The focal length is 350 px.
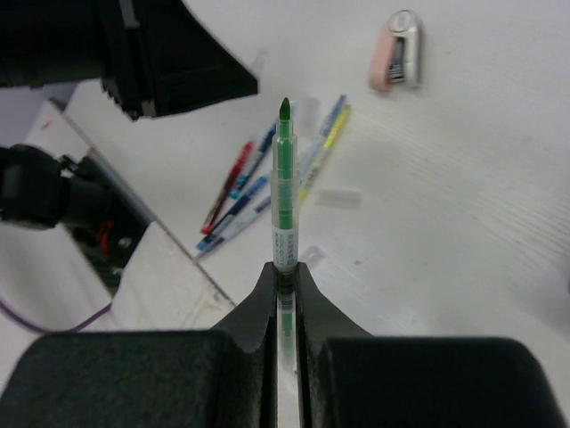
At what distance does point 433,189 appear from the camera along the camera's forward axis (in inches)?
11.33

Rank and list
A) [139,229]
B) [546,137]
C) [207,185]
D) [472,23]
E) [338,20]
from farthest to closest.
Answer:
[139,229] > [207,185] > [338,20] > [472,23] > [546,137]

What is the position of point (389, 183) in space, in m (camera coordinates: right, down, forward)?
(0.085, -0.032, 0.307)

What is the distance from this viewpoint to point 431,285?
0.909ft

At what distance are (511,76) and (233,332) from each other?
30.2 centimetres

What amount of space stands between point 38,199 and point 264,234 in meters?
0.256

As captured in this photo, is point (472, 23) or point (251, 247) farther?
point (251, 247)

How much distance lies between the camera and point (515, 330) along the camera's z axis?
245 millimetres

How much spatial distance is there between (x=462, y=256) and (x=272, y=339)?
0.787 feet

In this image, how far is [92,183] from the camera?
1.537 feet

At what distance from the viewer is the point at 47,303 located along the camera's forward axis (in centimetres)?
53.0

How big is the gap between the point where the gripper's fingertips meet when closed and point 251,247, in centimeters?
22.2

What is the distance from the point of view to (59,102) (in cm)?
63.1

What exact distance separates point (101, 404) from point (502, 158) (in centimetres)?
30.3

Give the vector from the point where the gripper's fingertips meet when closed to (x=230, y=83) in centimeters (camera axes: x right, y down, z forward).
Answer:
(-4.2, -11.2, 9.3)

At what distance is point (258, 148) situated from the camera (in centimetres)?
37.8

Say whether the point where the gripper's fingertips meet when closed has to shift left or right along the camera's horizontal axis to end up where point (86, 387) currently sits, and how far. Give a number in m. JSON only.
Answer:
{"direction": "left", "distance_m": 0.017}

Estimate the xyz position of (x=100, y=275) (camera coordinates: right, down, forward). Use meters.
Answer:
(-0.265, 0.077, 0.479)

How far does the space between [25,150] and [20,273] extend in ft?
0.996

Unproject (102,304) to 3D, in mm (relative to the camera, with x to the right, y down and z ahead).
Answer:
(-255, 114, 468)

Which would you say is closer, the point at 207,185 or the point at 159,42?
the point at 159,42

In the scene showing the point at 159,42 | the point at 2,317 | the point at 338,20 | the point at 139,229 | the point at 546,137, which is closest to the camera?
the point at 159,42

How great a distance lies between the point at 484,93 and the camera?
28.0 cm

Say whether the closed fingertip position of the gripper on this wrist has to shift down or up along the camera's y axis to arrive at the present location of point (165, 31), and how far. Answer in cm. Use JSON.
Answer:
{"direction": "up", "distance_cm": 12.6}

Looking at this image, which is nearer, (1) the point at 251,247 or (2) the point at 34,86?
(2) the point at 34,86

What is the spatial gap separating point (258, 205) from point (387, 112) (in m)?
0.155

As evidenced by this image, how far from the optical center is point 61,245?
1.760ft
